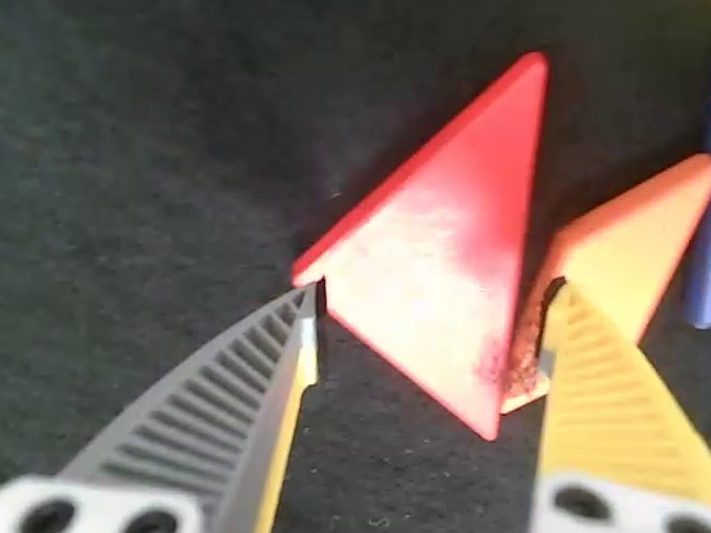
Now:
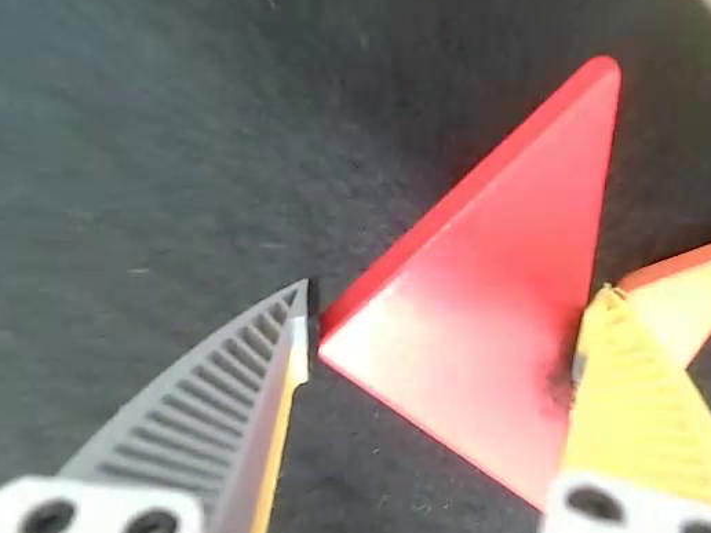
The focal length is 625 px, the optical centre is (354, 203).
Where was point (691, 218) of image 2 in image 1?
[624, 151]
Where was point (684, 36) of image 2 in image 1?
out of view
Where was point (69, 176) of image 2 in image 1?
out of view
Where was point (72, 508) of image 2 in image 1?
on the gripper
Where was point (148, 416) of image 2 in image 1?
on the gripper
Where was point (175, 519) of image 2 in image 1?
on the gripper
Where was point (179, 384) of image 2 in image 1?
on the gripper
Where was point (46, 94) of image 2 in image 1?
out of view
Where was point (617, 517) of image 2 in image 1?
on the gripper
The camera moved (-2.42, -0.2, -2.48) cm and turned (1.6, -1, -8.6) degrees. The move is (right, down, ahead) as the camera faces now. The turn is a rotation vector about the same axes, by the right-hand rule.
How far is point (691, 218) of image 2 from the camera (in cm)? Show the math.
In image 1: (624, 151)
Lens distortion: small
Without the rotation = (624, 151) rotated by (-1.6, 1, 8.6) degrees = (640, 210)
Disparity in x = 640 - 691 = -51 px
Pixels from centre = 640 - 354 = 286 px
Depth = (focal length · move right - pixels from centre · move ahead) / disparity = (625 · (-2.42) - 286 · (-2.48)) / (-51) = (-1512.5 - (-709.28)) / (-51) = -803.22 / (-51) = 15.7 cm
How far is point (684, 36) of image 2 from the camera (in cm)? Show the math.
In image 1: out of view, so can't triangulate
Estimated depth ≈ 14.3 cm
